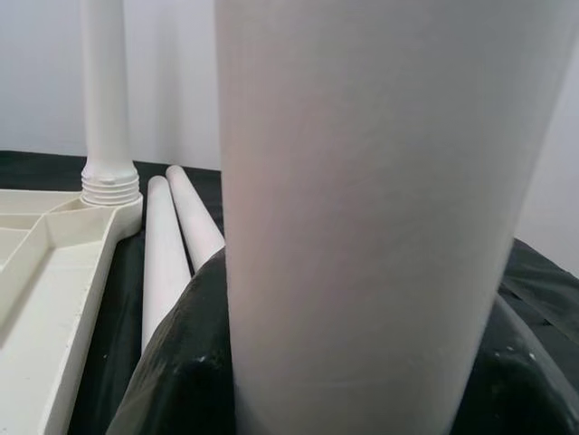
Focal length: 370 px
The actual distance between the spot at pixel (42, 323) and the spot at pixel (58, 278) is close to forty-six millimetres.
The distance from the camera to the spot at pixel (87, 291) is two hundred fourteen millimetres.
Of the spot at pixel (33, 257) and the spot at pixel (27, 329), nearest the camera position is the spot at pixel (27, 329).
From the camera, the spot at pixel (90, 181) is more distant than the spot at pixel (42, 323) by eighty-three millimetres.
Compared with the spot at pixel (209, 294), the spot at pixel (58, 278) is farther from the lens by two hundred eleven millimetres.
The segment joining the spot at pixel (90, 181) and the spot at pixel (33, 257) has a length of seventy-seven millimetres.
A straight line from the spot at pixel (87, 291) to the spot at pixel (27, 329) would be fifty-six millimetres long.
